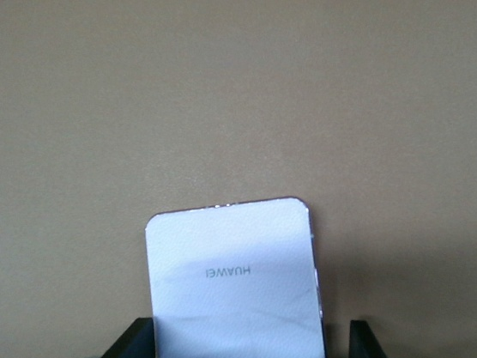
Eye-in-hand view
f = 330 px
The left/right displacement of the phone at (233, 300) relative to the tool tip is 0.3 inches left.
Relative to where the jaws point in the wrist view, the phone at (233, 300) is 0.9 inches up.
